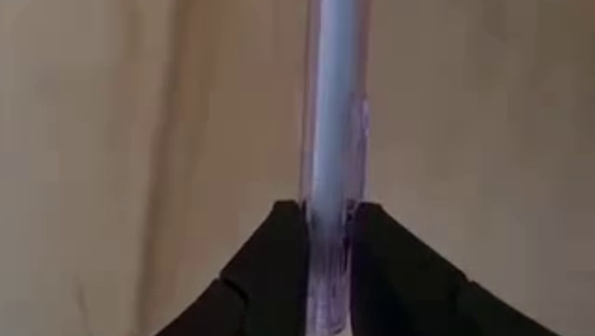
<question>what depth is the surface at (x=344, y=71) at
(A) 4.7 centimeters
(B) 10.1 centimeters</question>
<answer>B</answer>
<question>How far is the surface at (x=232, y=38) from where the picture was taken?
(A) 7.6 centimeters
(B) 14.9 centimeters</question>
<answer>B</answer>
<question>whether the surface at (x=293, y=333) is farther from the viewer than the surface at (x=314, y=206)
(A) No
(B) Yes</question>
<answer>A</answer>
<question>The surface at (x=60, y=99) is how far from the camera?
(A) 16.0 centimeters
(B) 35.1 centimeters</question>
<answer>A</answer>
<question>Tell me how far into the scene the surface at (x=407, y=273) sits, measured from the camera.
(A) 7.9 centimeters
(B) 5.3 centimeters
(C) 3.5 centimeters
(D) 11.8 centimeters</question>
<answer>A</answer>
